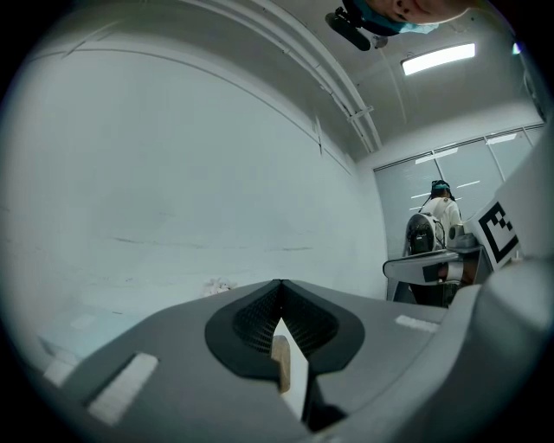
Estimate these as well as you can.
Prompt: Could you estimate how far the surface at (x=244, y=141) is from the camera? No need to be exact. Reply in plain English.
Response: In camera coordinates, the surface at (x=244, y=141) has a depth of 65 cm.

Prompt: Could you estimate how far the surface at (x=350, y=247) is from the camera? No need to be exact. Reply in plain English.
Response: In camera coordinates, the surface at (x=350, y=247) has a depth of 130 cm.

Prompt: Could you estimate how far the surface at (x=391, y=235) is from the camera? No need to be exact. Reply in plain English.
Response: In camera coordinates, the surface at (x=391, y=235) has a depth of 164 cm.

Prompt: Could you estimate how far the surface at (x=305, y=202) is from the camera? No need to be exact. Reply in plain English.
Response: In camera coordinates, the surface at (x=305, y=202) has a depth of 90 cm.

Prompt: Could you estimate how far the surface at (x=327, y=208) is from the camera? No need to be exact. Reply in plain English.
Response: In camera coordinates, the surface at (x=327, y=208) has a depth of 109 cm.

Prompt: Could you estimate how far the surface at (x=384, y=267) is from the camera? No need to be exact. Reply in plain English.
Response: In camera coordinates, the surface at (x=384, y=267) has a depth of 15 cm.

